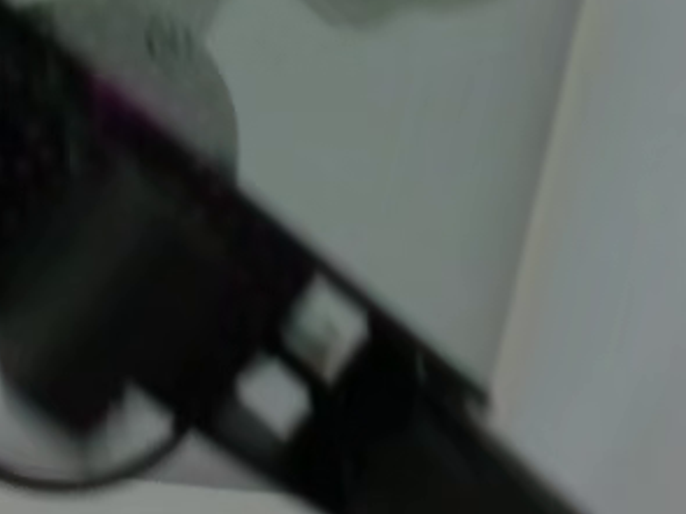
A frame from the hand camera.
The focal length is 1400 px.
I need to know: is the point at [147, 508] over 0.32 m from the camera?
Yes

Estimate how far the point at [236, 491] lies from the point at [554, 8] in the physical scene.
Around 0.338 m

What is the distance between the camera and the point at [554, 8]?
Around 0.835 m

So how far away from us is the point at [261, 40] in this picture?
Around 0.773 m

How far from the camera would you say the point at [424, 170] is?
Around 0.829 m

